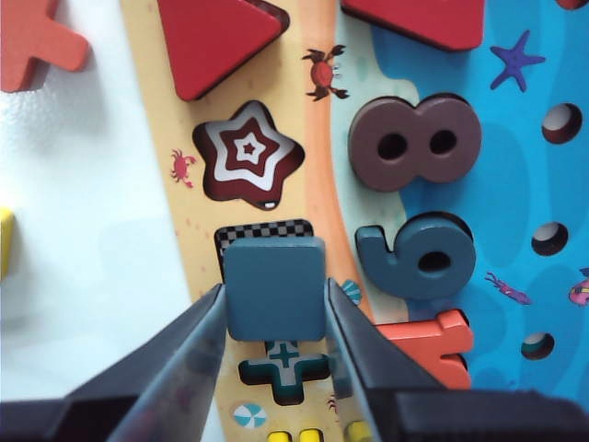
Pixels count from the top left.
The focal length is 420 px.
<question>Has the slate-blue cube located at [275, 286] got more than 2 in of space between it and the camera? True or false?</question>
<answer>True.</answer>
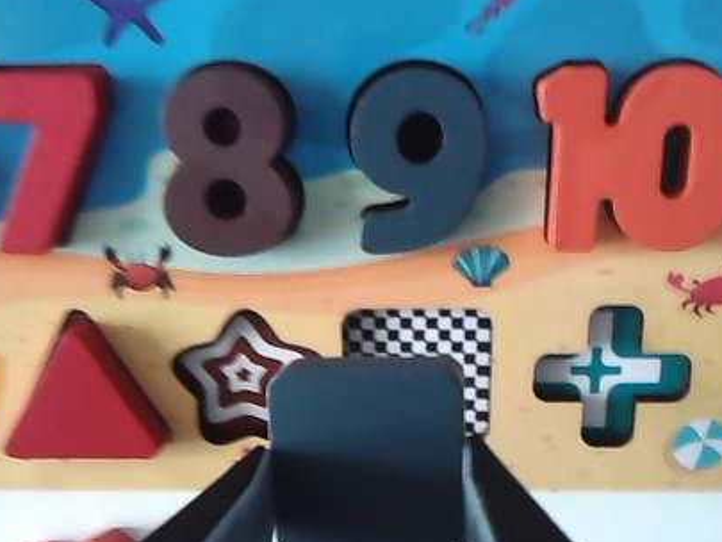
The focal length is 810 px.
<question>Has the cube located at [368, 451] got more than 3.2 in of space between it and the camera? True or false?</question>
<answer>True.</answer>
